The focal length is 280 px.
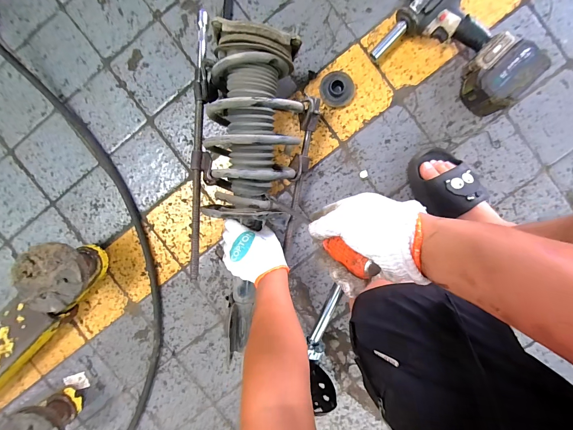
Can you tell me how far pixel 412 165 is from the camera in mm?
561

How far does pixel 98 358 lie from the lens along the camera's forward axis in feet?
2.27

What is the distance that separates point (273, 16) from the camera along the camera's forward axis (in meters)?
0.59

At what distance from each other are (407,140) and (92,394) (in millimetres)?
988

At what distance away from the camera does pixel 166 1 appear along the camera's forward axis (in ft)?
1.97

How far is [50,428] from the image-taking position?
1.938ft

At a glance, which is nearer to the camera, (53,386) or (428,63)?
(428,63)

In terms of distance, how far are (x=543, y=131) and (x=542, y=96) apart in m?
0.07

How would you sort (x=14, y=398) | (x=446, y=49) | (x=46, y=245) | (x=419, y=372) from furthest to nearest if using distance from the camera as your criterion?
(x=14, y=398)
(x=446, y=49)
(x=46, y=245)
(x=419, y=372)

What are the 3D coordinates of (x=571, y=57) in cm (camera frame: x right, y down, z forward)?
(59.4, -32.9, 57.7)

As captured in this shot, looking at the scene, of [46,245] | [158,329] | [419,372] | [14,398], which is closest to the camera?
[419,372]

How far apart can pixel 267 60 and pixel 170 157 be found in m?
0.32

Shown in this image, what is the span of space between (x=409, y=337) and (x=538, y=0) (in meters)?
0.73

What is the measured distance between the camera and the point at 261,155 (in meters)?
0.52

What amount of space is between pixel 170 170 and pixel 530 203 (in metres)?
0.80

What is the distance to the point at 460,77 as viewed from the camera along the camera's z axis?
0.58 metres

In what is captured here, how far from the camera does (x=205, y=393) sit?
2.229 feet

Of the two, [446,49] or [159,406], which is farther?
[159,406]

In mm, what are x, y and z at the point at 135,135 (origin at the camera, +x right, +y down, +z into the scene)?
(-342, -179, 625)

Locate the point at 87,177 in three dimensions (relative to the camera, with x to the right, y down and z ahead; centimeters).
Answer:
(-46.4, -8.6, 64.2)

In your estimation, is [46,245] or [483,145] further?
[483,145]

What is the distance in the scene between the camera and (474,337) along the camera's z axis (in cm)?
35.1

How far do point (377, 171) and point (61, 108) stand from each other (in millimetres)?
716
